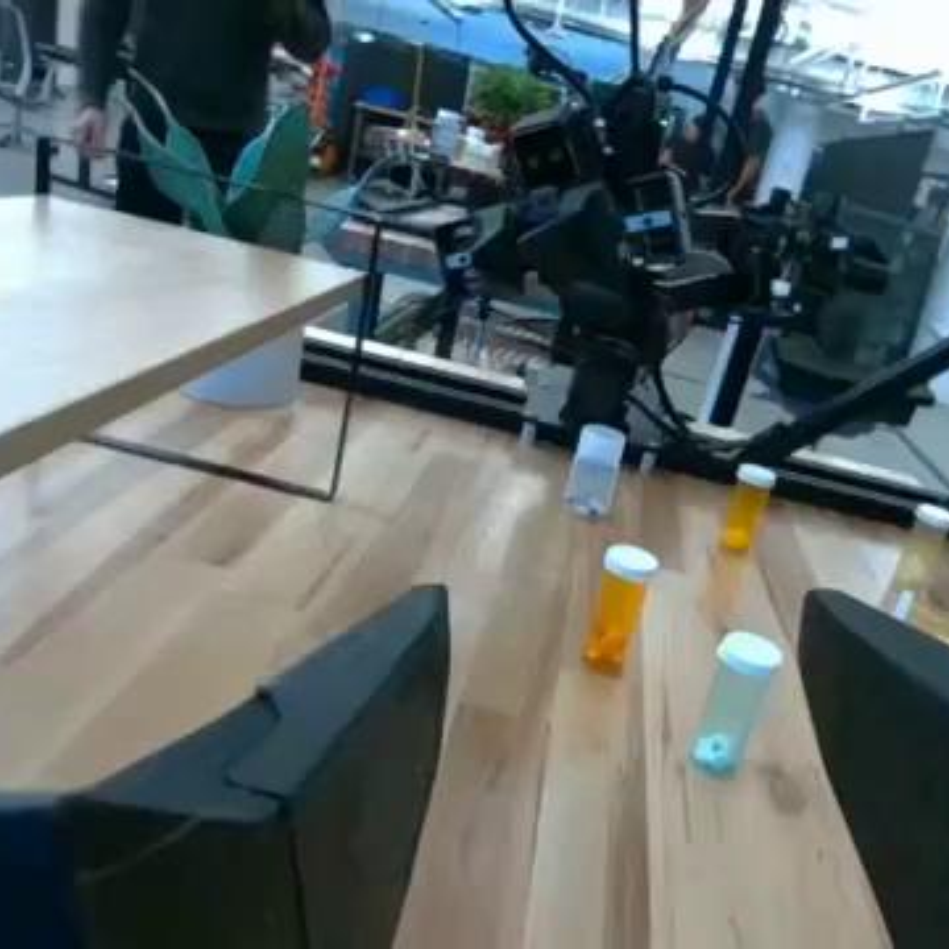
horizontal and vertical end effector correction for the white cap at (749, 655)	right 6.9 centimetres, down 14.1 centimetres
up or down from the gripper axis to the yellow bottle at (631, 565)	down
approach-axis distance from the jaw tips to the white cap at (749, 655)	22.5 centimetres
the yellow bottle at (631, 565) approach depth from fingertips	29.5 centimetres
